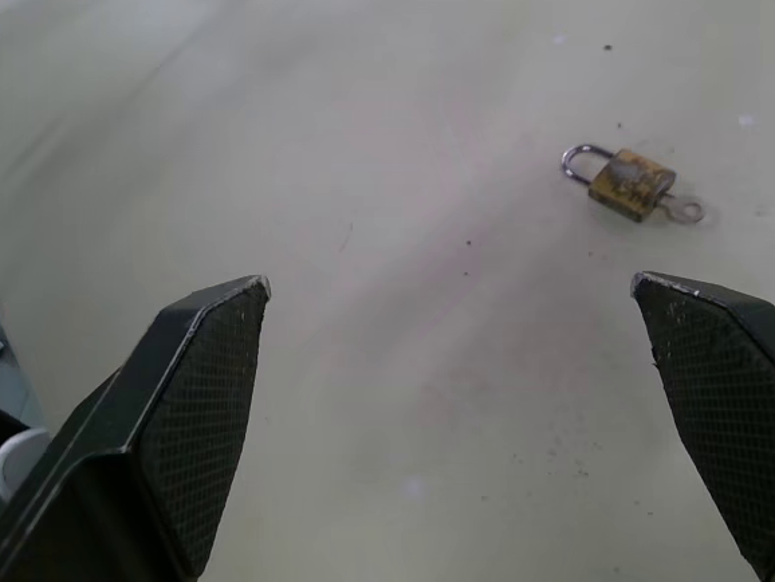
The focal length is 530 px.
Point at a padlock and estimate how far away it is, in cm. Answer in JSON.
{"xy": [633, 185], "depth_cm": 19.0}
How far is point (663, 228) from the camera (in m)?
0.19
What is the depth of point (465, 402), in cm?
17.1
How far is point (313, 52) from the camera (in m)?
0.30
